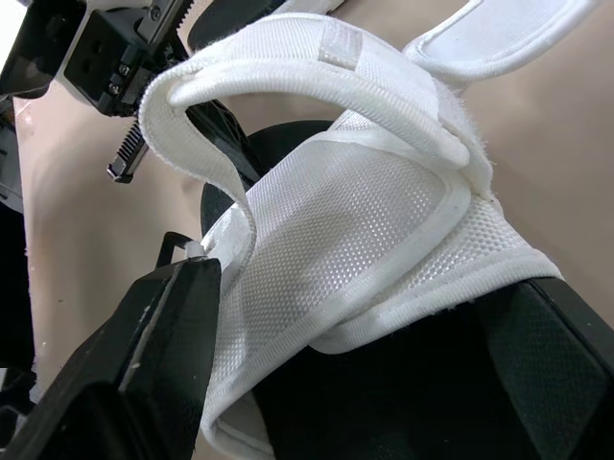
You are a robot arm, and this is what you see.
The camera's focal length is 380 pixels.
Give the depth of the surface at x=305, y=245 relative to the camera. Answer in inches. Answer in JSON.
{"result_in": 3.8}

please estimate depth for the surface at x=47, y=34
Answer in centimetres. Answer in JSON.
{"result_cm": 13.5}

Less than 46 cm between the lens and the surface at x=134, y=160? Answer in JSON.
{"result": true}

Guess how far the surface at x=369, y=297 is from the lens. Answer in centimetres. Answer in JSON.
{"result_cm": 8.0}

